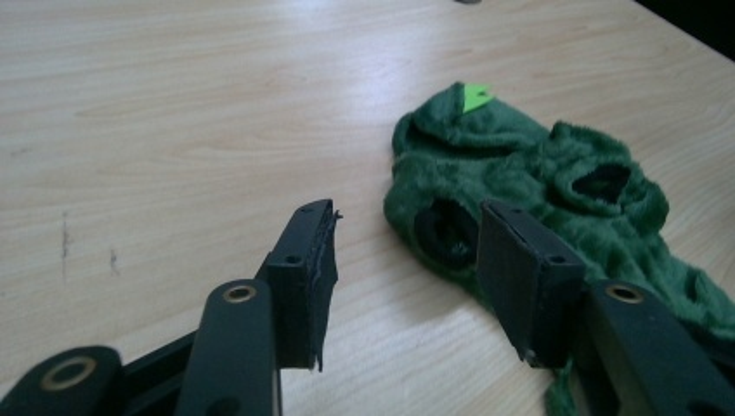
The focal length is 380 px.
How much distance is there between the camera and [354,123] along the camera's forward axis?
27.6 centimetres

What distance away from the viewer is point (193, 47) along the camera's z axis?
30.3 centimetres

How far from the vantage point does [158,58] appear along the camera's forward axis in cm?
28.9

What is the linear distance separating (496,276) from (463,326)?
118 millimetres

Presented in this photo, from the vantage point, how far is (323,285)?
8.3cm

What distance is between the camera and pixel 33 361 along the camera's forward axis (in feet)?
0.528

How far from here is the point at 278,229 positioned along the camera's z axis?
0.707ft

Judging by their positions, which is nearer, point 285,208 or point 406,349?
point 406,349

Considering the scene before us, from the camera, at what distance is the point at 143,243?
0.199m

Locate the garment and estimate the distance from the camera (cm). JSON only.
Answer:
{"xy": [520, 163], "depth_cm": 24.7}

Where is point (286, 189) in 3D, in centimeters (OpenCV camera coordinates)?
(-5.0, -1.1, 23.3)

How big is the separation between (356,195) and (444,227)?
68 millimetres

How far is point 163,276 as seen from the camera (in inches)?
7.50

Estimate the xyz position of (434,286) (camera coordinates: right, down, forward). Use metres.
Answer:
(0.037, 0.044, 0.209)

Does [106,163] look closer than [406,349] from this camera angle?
No

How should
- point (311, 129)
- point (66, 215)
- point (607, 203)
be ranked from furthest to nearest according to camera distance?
point (311, 129) > point (607, 203) > point (66, 215)

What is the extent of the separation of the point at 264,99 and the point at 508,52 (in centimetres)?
24.5

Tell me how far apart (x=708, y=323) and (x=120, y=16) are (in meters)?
0.461
